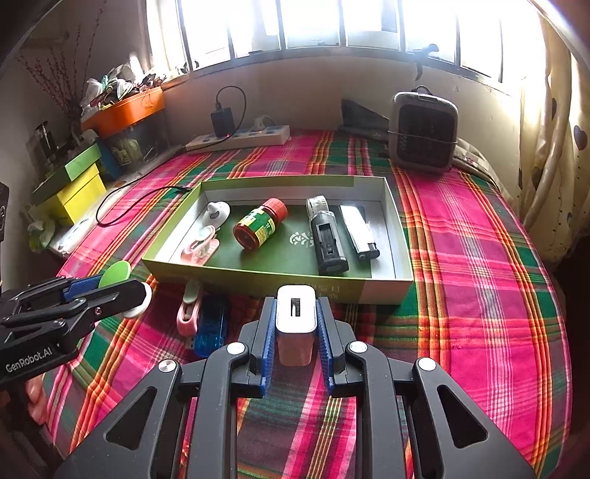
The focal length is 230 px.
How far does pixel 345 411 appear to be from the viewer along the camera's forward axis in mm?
118

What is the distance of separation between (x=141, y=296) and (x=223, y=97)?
0.571 m

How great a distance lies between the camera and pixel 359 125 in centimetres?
45.1

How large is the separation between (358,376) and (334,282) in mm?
92

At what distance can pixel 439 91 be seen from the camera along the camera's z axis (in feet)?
1.123

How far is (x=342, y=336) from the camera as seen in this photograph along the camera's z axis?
3.38 inches

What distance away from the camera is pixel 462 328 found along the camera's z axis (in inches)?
5.59

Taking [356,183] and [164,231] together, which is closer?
[164,231]

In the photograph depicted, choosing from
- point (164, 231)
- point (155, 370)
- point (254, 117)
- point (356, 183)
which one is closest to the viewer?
point (155, 370)

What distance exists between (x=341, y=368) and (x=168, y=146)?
76.8 centimetres

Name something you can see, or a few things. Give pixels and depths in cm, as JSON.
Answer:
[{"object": "white hook", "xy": [217, 213], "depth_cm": 24.7}, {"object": "white charger block", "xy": [296, 308], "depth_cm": 11.3}, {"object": "small grey heater", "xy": [424, 133], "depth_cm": 27.6}, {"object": "pink clip", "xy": [201, 245], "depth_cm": 21.1}, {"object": "blue USB stick", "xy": [211, 328], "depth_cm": 15.8}, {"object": "white lighter-like bar", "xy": [358, 232], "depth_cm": 21.6}]

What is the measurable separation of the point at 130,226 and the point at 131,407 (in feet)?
1.132

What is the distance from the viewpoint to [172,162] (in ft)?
1.569

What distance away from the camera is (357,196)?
264 millimetres

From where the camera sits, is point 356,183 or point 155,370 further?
point 356,183

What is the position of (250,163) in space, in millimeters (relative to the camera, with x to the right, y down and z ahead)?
(-77, -151, 381)

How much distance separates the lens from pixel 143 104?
1.367 feet

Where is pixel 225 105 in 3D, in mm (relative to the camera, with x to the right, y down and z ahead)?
(-182, -379, 501)
